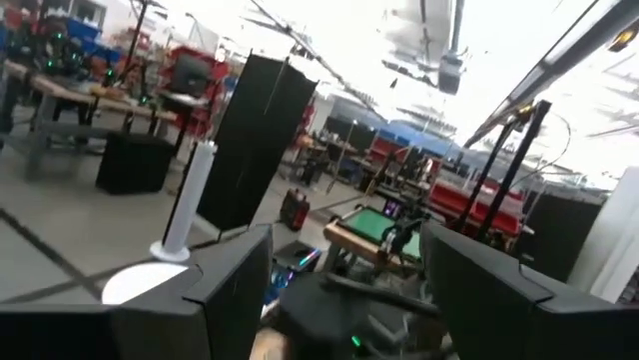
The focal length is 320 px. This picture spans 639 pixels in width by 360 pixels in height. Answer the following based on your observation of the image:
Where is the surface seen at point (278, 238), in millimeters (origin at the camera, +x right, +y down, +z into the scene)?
(-506, 647, 3770)

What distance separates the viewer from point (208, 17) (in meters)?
4.822

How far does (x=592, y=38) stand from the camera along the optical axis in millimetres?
1873

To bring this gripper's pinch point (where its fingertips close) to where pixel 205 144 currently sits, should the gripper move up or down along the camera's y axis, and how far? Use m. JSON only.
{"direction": "up", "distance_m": 0.308}

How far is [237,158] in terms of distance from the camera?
322.0 cm

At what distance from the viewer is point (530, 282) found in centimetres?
6.6

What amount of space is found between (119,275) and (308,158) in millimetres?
5138

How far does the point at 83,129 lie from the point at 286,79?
2.020 m

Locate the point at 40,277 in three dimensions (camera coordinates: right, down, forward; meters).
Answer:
(-1.654, 0.556, 1.882)

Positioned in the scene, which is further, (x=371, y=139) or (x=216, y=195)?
(x=371, y=139)

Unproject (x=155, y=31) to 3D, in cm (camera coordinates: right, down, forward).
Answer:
(-226.6, -205.9, 436.7)

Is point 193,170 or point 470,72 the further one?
point 470,72

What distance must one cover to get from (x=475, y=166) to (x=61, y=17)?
18.169ft

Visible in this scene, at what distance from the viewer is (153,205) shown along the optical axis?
3403mm

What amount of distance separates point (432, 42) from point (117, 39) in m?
4.457

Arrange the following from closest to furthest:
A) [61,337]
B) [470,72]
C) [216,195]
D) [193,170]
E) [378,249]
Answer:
[61,337] < [378,249] < [193,170] < [216,195] < [470,72]

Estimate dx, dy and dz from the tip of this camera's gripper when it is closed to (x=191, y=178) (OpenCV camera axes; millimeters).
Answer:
(-1018, -52, 2386)

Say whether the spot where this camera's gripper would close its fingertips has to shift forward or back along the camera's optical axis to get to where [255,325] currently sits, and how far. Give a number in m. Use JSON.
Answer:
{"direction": "back", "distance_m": 0.023}

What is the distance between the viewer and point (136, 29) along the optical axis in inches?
157.99

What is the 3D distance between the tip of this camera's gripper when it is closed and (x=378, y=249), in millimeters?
1764

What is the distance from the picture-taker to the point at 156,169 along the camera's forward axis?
3.530 metres

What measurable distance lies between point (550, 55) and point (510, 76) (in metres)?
2.310

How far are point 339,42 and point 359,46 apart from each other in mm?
357

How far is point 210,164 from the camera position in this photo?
2.515m

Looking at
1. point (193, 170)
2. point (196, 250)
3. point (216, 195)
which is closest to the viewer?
point (193, 170)

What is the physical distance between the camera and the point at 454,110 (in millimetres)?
5223
